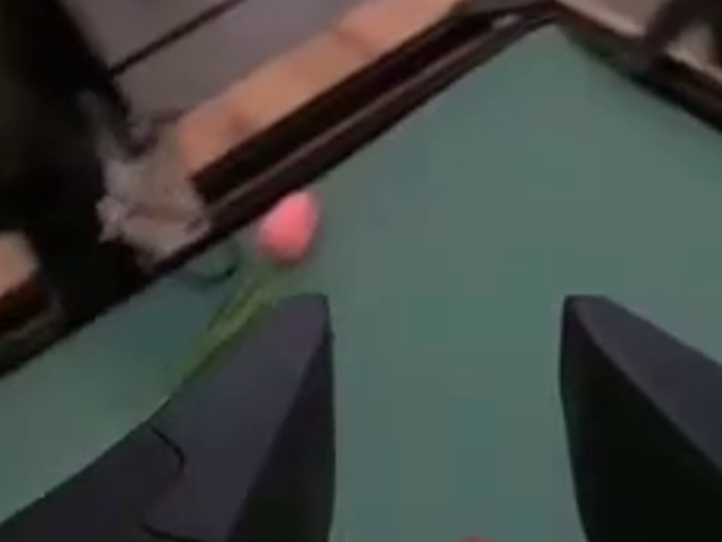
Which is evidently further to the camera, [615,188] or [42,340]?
[42,340]

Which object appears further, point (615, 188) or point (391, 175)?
point (391, 175)

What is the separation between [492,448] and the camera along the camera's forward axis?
518 mm

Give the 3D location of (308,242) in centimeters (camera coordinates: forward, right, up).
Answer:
(65.9, -3.3, 2.0)

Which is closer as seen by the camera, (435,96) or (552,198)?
(552,198)

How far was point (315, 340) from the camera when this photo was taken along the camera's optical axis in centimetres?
9.3

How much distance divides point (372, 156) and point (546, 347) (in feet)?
0.702

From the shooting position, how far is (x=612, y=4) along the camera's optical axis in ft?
7.257

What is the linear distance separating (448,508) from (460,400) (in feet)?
0.200

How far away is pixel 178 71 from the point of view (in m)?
2.650

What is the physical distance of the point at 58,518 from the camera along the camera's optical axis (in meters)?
0.063

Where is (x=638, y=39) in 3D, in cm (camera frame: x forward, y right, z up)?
(65.1, 17.8, 14.9)

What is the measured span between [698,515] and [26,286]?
697 millimetres

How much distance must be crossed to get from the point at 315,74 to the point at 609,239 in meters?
0.307

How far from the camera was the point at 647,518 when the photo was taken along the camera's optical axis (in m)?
0.085

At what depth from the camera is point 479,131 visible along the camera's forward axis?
68.0 centimetres

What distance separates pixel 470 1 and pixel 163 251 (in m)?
0.299

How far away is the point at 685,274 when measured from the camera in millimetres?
546

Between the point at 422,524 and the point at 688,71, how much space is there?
12.99 inches

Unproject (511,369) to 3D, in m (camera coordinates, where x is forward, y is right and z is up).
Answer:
(0.547, 0.079, -0.050)

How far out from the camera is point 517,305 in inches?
22.54
